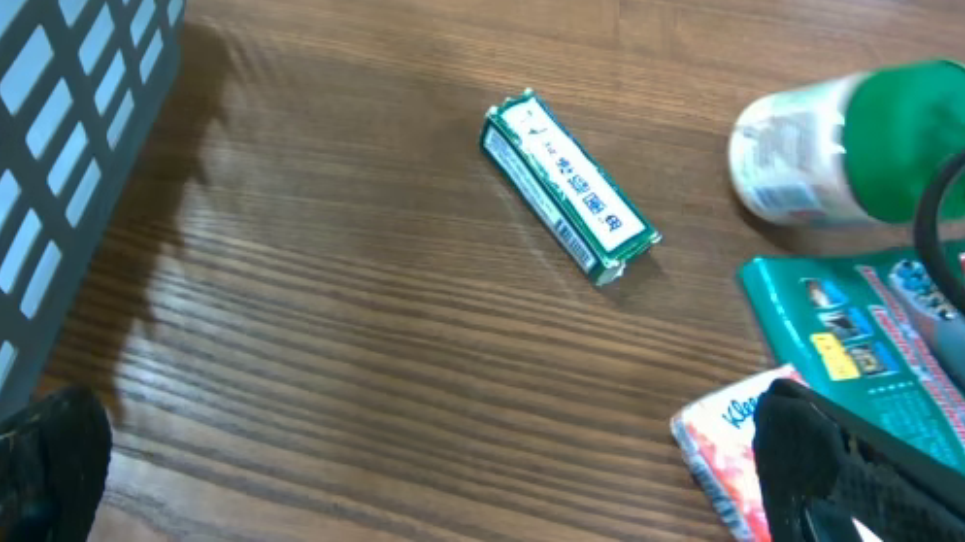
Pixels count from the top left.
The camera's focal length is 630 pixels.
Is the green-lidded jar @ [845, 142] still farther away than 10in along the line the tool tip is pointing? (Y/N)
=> N
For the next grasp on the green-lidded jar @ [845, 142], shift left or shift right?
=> right
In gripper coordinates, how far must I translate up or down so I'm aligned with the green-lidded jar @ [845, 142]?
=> down: 0.9in
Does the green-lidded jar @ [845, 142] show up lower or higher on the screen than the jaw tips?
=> higher
